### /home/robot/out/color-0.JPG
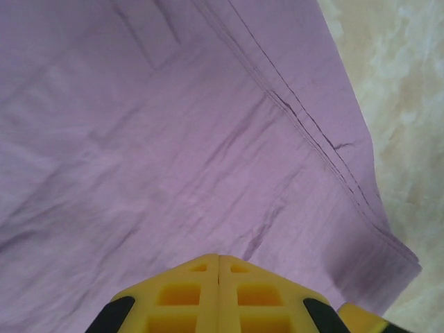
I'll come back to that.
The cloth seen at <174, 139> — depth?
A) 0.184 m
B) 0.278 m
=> A)
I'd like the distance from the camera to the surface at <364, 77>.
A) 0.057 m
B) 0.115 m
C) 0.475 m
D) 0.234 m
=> D)
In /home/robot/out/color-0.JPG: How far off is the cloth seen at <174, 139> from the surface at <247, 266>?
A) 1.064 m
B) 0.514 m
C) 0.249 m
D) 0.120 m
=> D)
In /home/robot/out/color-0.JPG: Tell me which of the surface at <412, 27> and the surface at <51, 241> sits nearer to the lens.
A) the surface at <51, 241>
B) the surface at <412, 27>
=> A)
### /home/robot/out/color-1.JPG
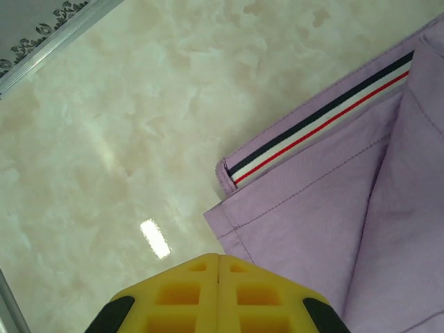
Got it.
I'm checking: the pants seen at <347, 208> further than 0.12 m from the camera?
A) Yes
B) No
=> A)
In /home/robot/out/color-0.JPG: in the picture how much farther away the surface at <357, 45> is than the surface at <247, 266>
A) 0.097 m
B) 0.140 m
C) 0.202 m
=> B)
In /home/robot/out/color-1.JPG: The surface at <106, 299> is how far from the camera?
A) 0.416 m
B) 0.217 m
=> B)
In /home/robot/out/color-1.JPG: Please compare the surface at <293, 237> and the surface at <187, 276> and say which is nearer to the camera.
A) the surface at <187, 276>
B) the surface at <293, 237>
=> A)
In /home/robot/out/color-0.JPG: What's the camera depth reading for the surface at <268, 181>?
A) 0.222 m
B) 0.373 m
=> A)
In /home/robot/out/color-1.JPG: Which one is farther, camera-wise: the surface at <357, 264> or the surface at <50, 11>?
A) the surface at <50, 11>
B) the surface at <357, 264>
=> A)
